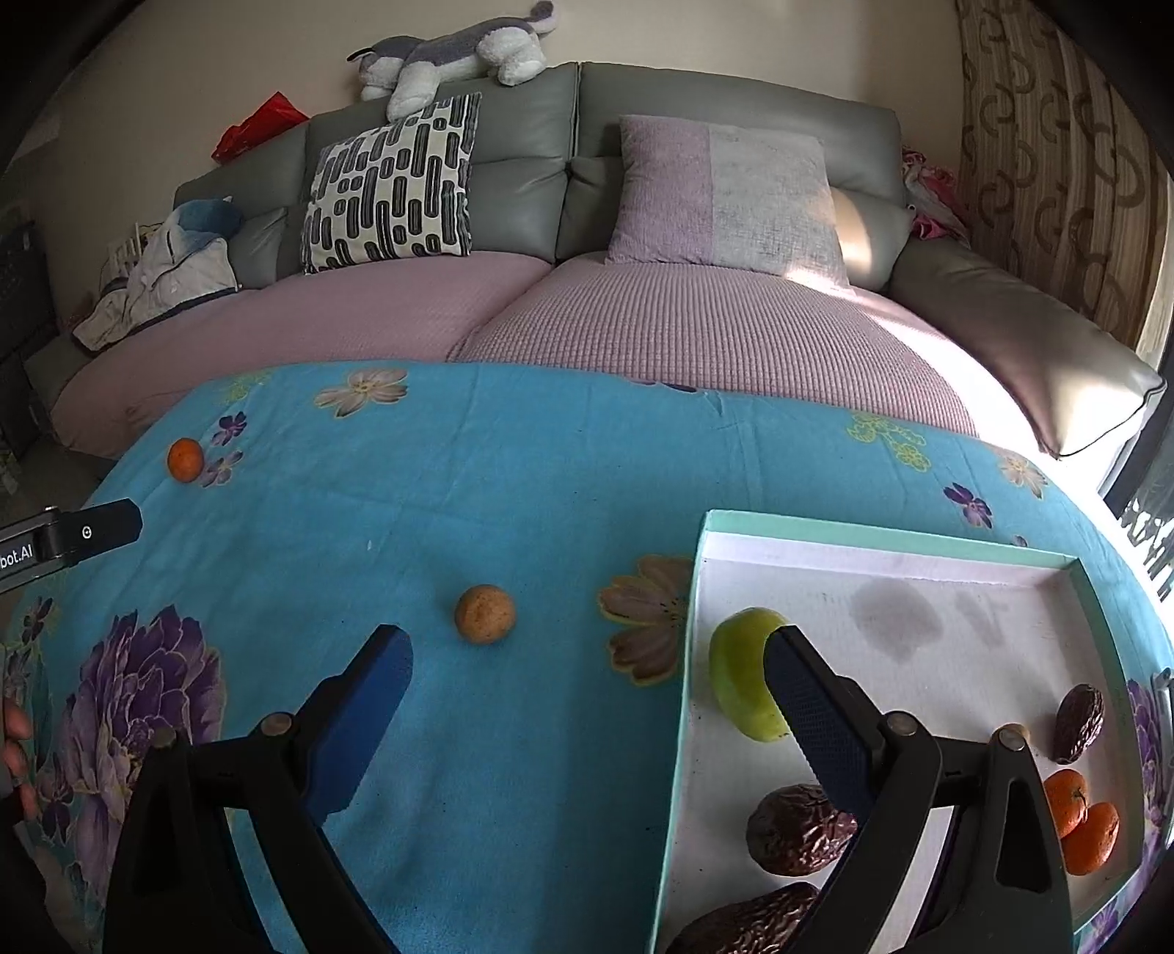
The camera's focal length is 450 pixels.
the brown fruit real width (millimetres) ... 26
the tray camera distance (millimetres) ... 193
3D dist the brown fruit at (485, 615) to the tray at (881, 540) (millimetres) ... 194
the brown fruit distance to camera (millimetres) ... 179
